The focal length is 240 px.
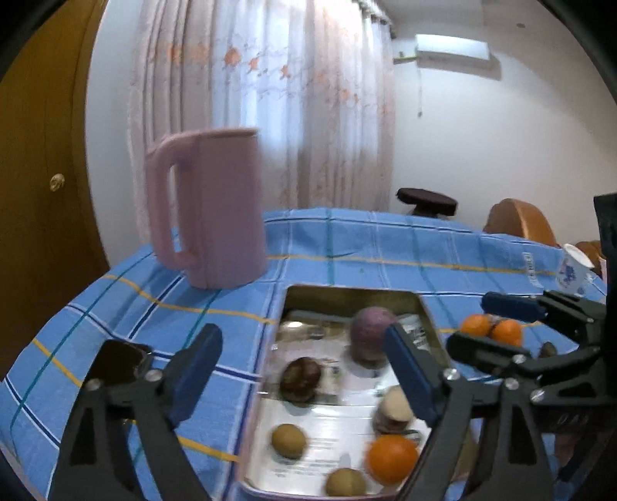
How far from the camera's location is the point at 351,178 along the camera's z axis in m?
1.76

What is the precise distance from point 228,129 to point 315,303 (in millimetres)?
226

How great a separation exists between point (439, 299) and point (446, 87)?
8.725 ft

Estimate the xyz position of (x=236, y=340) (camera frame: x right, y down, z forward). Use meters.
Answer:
(-0.067, 0.079, 0.229)

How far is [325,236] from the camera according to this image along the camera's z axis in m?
0.41

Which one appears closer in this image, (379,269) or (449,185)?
(379,269)

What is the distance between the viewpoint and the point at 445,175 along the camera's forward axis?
2.06 meters

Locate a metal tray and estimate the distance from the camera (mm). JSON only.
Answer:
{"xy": [347, 295], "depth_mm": 248}

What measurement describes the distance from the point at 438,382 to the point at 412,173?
2689mm

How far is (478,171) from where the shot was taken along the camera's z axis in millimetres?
1805

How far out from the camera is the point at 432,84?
1669 mm

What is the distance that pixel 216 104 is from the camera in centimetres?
77.0

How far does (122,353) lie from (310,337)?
0.21m

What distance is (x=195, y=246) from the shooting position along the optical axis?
28.3 centimetres

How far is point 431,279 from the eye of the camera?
337 mm

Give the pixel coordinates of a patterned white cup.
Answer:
(575, 270)

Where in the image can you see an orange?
(391, 459)

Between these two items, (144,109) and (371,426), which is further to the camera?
(144,109)

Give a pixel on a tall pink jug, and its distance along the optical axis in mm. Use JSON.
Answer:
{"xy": [216, 208], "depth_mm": 270}

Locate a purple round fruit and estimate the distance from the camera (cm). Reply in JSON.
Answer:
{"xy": [372, 332], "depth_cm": 19.1}

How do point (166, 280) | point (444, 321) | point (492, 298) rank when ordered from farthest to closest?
point (166, 280)
point (444, 321)
point (492, 298)

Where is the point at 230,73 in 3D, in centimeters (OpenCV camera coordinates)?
(-29.8, -79.4, 71.4)
